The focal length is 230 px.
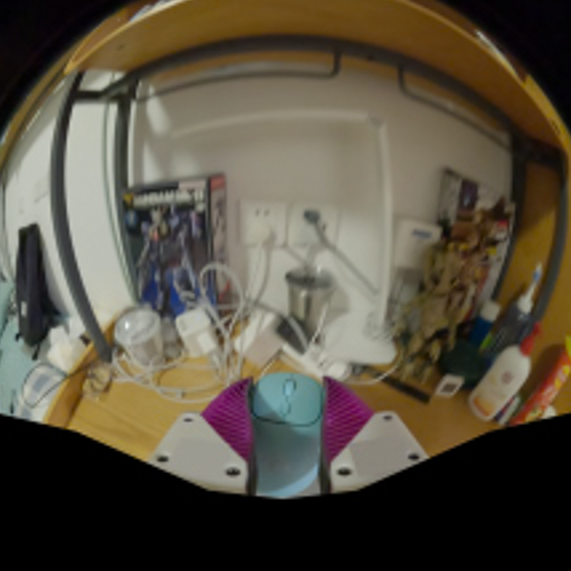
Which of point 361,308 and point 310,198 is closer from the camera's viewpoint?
point 310,198

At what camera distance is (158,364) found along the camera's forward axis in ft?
1.067

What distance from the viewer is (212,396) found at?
298mm

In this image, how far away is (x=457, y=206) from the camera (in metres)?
0.275

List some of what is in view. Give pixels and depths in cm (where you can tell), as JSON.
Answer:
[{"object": "white wall", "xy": [332, 150], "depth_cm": 31.7}, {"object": "red cap", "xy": [532, 342]}, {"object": "light blue-grey computer mouse", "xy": [289, 430], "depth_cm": 11.1}, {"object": "wooden desk", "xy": [118, 417], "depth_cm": 23.0}]

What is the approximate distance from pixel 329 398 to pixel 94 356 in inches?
16.02

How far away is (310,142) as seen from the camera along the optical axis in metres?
0.314

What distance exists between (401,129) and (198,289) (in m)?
0.438

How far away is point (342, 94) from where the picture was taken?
0.868 ft

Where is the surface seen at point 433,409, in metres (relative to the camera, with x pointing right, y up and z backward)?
(0.231, -0.192, -0.268)

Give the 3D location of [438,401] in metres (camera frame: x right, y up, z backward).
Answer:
(0.249, -0.187, -0.279)

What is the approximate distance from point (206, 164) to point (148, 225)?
141mm

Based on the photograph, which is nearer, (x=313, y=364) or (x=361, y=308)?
(x=313, y=364)

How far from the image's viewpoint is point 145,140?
1.016ft

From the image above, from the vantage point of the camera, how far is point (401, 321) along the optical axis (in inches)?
13.69

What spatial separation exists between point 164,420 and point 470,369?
498mm

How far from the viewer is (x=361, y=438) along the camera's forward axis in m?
0.077

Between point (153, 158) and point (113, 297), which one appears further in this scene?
point (113, 297)
